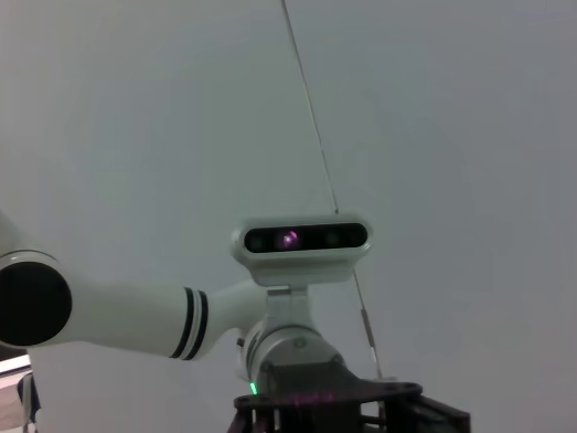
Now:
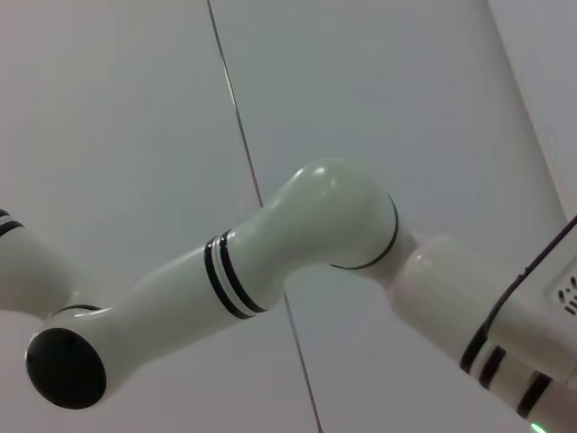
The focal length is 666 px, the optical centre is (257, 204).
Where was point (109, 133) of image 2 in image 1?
out of view
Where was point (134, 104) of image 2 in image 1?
out of view
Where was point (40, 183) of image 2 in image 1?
[53, 55]
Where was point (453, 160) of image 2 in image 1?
[526, 9]
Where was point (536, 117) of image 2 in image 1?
out of view
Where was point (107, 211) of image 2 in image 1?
[126, 84]
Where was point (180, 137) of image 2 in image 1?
out of view
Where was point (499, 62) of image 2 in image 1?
out of view
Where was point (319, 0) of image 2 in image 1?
out of view
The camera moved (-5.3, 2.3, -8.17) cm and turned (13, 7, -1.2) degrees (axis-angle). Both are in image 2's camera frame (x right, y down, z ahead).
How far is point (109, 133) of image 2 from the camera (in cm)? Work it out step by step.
In image 1: out of view, so can't triangulate
Depth ≈ 83.8 cm
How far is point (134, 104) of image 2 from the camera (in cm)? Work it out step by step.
In image 1: out of view, so can't triangulate
Depth ≈ 84.5 cm
